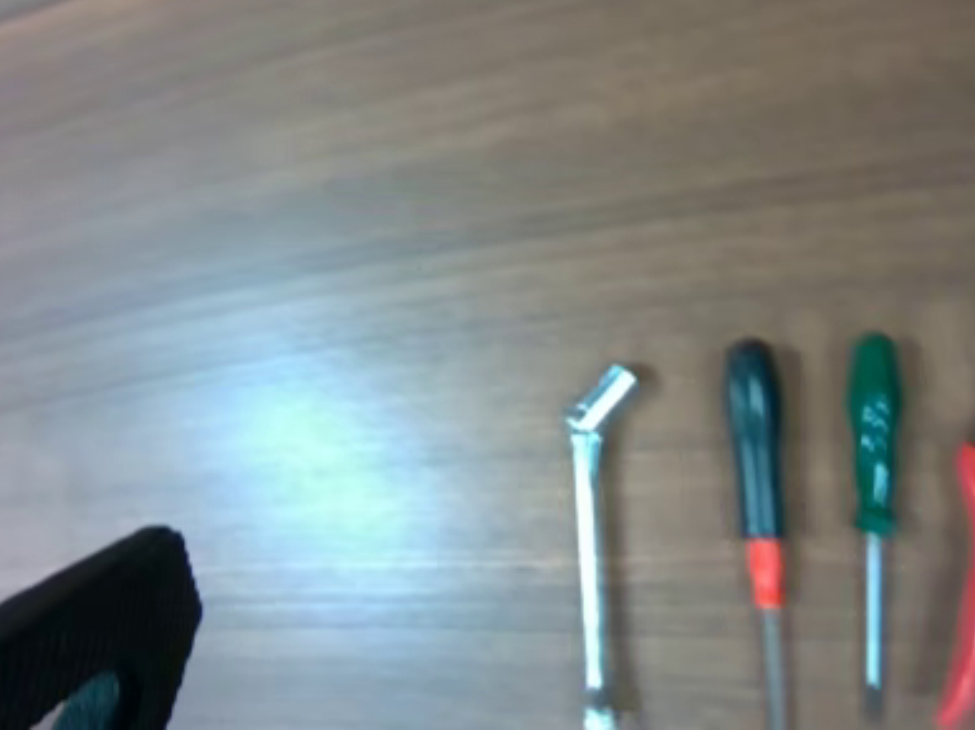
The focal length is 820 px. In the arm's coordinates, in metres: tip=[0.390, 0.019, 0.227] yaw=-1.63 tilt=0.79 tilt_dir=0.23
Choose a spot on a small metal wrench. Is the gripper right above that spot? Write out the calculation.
Small metal wrench: at (589, 415)
Spot straight below the gripper: (766, 552)
Error right in the picture: about -0.069 m
Error up in the picture: about 0.054 m
Picture right, in the arm's axes = (cos(yaw), sin(yaw)) = (cos(-1.63), sin(-1.63)) = (-0.059, -0.998)
Picture up, in the arm's axes = (-sin(yaw), cos(yaw)) = (0.998, -0.059)
Move = error right * picture right + error up * picture up = -0.069 * (-0.059, -0.998) + 0.054 * (0.998, -0.059) = (0.058, 0.066) m
New position = tip + move = (0.390, 0.019) + (0.058, 0.066) = (0.448, 0.085) m
Distance to move = sqrt(0.058^2 + 0.066^2) = 0.088 m
Lined up (within 0.02 m)? 0.088 >= 0.02, so no
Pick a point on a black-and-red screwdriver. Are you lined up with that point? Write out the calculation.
Black-and-red screwdriver: at (753, 372)
Spot straight below the gripper: (766, 552)
Error right in the picture: about 0.000 m
Error up in the picture: about 0.067 m
Picture right, in the arm's axes = (cos(yaw), sin(yaw)) = (cos(-1.63), sin(-1.63)) = (-0.059, -0.998)
Picture up, in the arm's axes = (-sin(yaw), cos(yaw)) = (0.998, -0.059)
Move = error right * picture right + error up * picture up = 0.000 * (-0.059, -0.998) + 0.067 * (0.998, -0.059) = (0.067, -0.004) m
New position = tip + move = (0.390, 0.019) + (0.067, -0.004) = (0.457, 0.015) m
Distance to move = sqrt(0.067^2 + (-0.004)^2) = 0.067 m
Lined up (within 0.02 m)? 0.067 >= 0.02, so no
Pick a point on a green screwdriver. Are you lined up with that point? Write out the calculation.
Green screwdriver: at (877, 380)
Spot straight below the gripper: (766, 552)
Error right in the picture: about 0.045 m
Error up in the picture: about 0.062 m
Picture right, in the arm's axes = (cos(yaw), sin(yaw)) = (cos(-1.63), sin(-1.63)) = (-0.059, -0.998)
Picture up, in the arm's axes = (-sin(yaw), cos(yaw)) = (0.998, -0.059)
Move = error right * picture right + error up * picture up = 0.045 * (-0.059, -0.998) + 0.062 * (0.998, -0.059) = (0.059, -0.049) m
New position = tip + move = (0.390, 0.019) + (0.059, -0.049) = (0.449, -0.030) m
Distance to move = sqrt(0.059^2 + (-0.049)^2) = 0.077 m
Lined up (within 0.02 m)? 0.077 >= 0.02, so no
